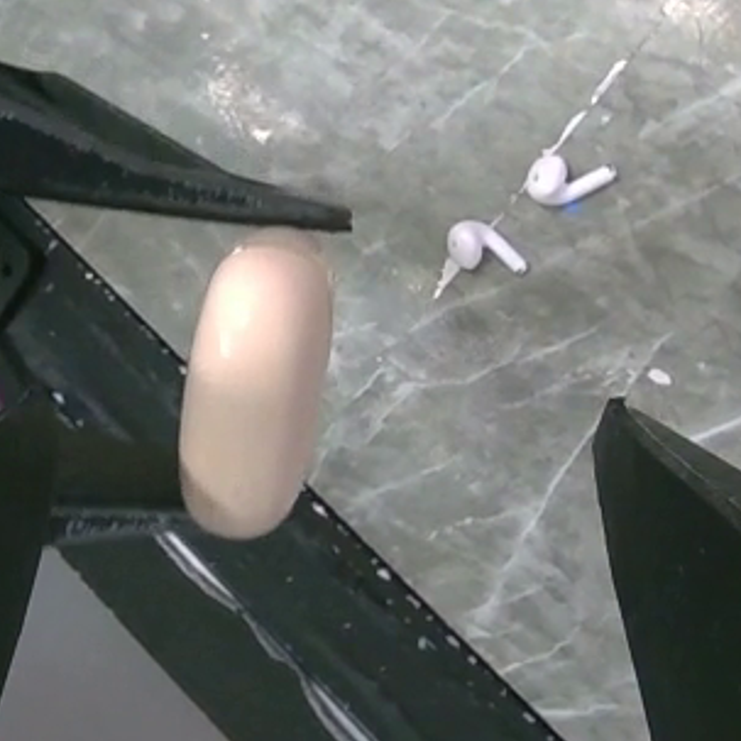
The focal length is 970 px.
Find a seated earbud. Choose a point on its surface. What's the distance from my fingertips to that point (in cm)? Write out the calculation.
Where the fingertips would meet: at (320, 425), depth ≈ 14.9 cm
Seated earbud: at (470, 238), depth ≈ 36.4 cm
Forward = object depth - fingertip depth = 36.4 - 14.9 = 21.5 cm
Right of the fingertips ≈ 4.9 cm
Down from the fingertips ≈ -4.4 cm
Straight-line distance = √(forward² + right² + down²) = √(21.5² + 4.9² + (-4.4)²) = 22.5 cm
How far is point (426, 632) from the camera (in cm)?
39.6
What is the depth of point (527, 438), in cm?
37.4
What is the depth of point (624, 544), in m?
0.13
